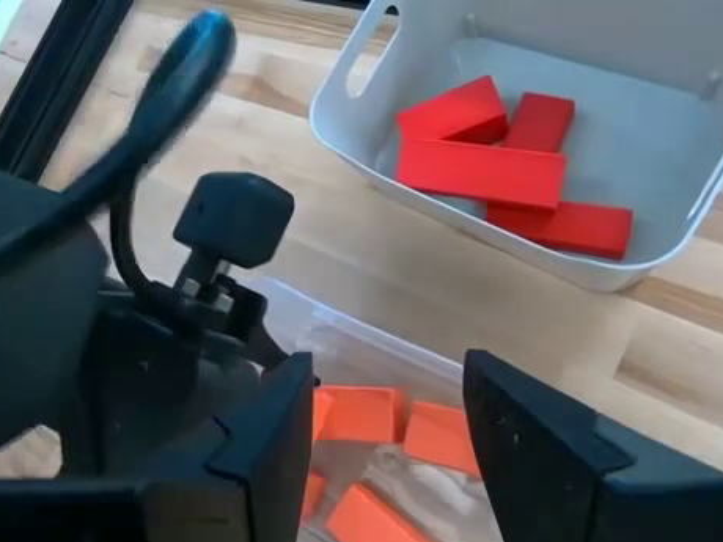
Left or right of the claw is the white tray near (714, 95)?
a: left
b: right
b
Along the direction of approach, how far does the white tray near (714, 95) lie ahead of the tips?
a: 12 centimetres
b: 56 centimetres
c: 20 centimetres
d: 34 centimetres
c
